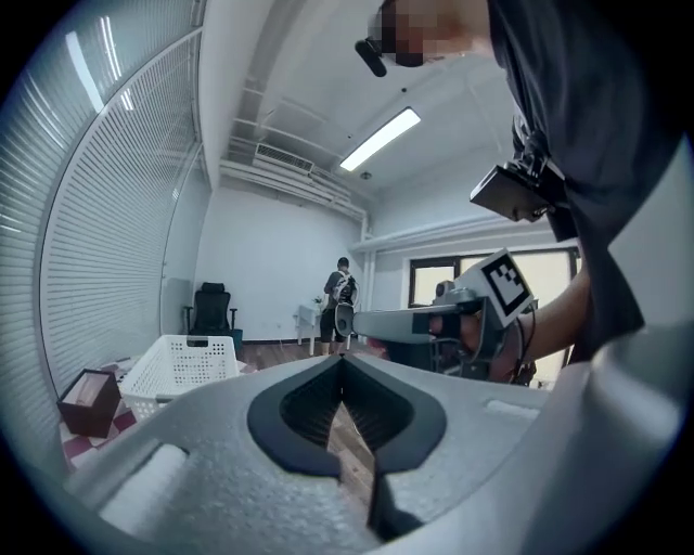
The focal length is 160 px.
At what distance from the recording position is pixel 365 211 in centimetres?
320.8

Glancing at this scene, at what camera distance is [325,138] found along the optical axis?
82.01 inches

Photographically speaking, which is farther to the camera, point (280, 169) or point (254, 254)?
point (254, 254)

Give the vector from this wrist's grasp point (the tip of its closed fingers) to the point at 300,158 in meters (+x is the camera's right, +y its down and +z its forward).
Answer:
(-0.665, -1.757, 1.926)

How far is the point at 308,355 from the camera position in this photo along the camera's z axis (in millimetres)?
2424

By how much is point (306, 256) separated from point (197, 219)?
1844 mm

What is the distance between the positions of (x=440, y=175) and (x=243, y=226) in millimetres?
3370

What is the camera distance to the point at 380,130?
4.583 ft

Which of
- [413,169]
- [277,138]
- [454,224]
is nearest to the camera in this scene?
[454,224]

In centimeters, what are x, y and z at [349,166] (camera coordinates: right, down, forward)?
(4.9, -152.8, 203.2)

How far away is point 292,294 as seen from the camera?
2835 millimetres

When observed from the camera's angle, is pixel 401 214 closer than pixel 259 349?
No

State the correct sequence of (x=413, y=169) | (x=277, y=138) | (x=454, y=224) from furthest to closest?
(x=413, y=169) > (x=277, y=138) > (x=454, y=224)

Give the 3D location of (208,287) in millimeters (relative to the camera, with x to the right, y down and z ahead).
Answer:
(-2020, 177, 1990)

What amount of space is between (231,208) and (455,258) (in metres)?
3.761

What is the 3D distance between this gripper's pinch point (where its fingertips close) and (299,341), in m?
3.045

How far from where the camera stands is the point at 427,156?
211.0cm

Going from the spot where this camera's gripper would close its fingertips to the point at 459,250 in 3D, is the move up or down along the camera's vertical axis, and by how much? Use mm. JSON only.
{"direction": "up", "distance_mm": 444}

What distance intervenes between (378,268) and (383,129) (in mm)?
2475

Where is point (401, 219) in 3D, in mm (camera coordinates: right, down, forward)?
(1034, -1052, 2872)

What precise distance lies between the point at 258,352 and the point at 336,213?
304.4 centimetres

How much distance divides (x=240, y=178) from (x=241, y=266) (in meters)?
1.403

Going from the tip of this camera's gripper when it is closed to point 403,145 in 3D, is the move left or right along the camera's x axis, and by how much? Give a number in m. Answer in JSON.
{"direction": "right", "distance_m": 0.861}

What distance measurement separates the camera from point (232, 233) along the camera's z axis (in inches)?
89.11

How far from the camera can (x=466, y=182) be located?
6.305 feet

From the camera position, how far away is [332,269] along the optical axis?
10.856 ft

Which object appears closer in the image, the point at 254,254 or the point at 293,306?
the point at 254,254
